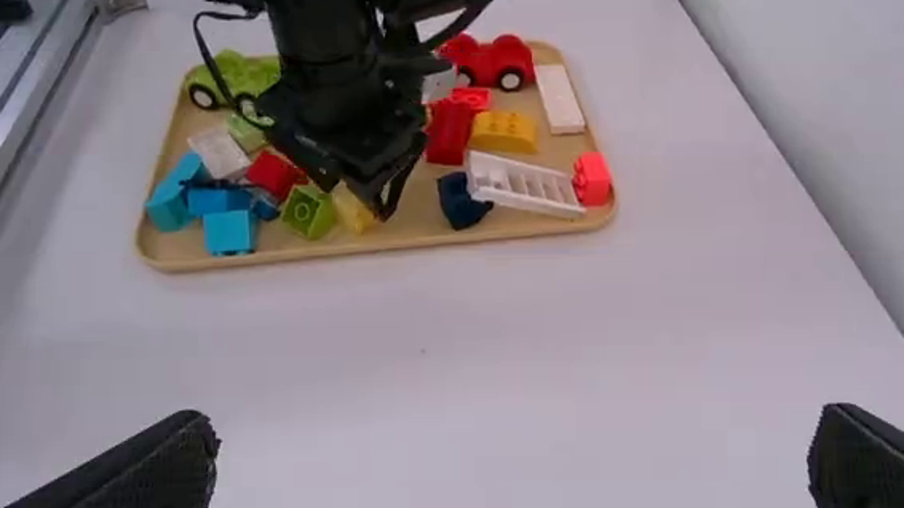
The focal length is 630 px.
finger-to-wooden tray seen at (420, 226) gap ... 42 cm
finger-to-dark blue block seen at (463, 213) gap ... 40 cm
